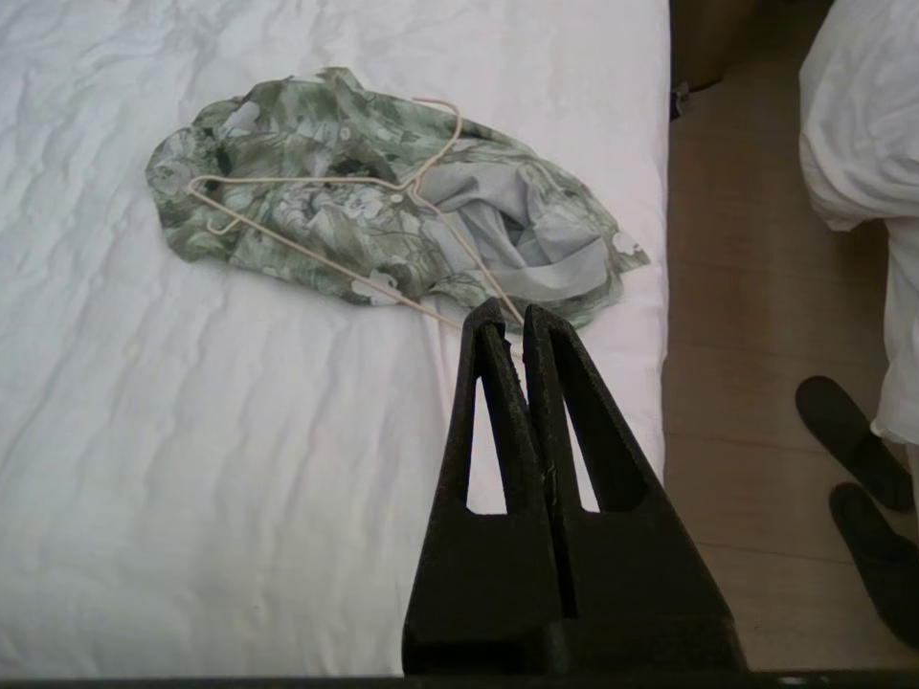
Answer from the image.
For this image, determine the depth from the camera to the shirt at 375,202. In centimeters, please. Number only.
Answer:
61.7
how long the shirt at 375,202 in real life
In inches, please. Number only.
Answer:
21.0
